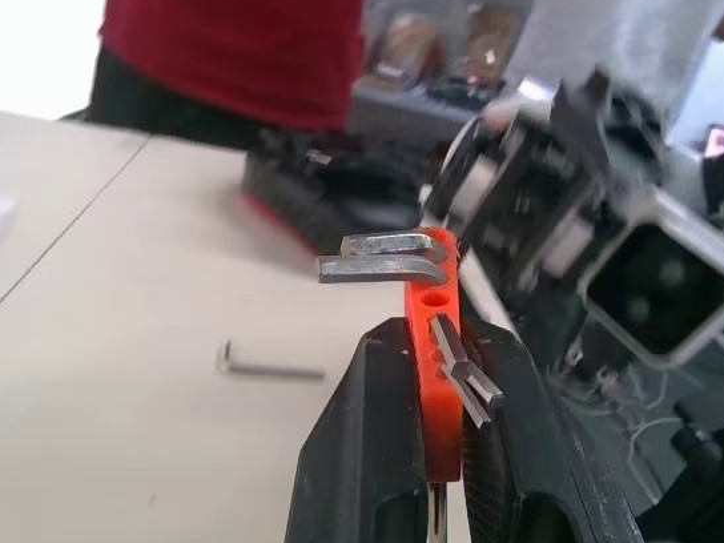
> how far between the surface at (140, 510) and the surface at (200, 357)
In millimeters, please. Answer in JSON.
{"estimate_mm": 110}
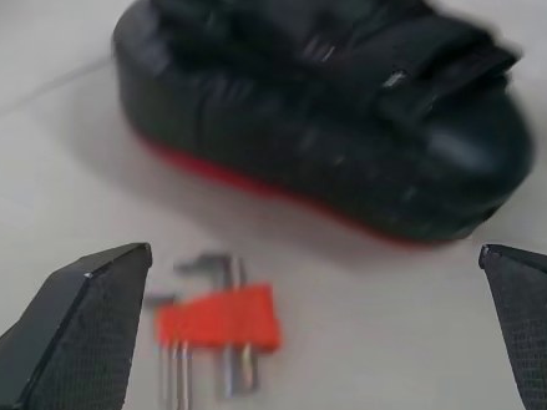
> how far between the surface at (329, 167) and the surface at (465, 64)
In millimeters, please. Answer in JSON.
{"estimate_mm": 76}
